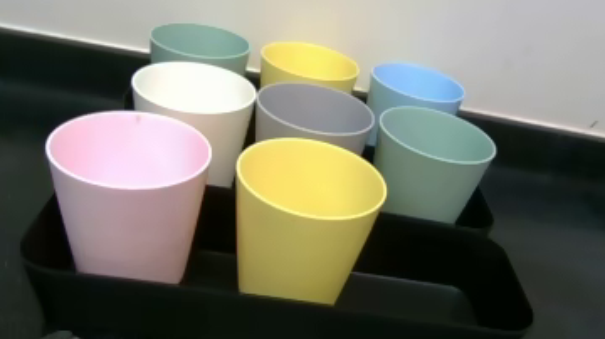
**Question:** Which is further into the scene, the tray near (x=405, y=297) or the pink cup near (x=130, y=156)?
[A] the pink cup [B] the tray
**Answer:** [B]

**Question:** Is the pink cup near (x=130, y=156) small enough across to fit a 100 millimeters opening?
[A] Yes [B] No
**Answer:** [A]

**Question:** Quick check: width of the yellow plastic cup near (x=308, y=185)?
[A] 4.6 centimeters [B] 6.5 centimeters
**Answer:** [B]

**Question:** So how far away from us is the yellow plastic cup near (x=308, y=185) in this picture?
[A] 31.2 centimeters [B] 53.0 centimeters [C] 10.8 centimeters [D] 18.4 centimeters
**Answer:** [A]

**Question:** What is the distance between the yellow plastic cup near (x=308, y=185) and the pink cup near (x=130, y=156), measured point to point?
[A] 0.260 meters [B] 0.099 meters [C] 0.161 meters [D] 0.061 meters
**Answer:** [B]

